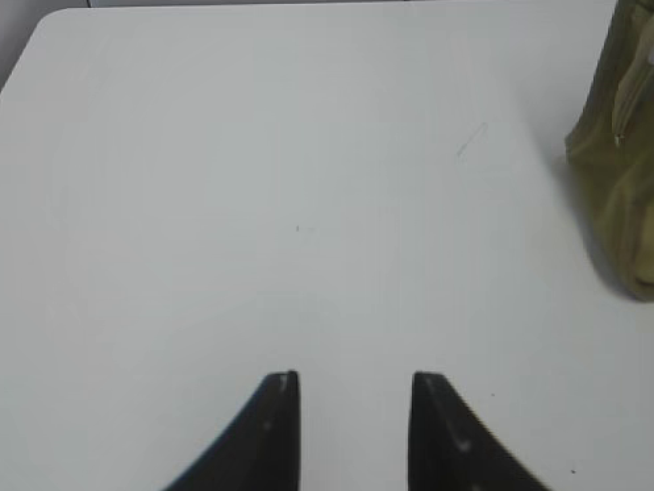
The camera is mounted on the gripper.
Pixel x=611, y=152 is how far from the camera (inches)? 16.8 inches.
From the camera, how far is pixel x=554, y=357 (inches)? 14.8 inches.
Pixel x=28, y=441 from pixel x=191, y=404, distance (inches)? 3.4 inches.
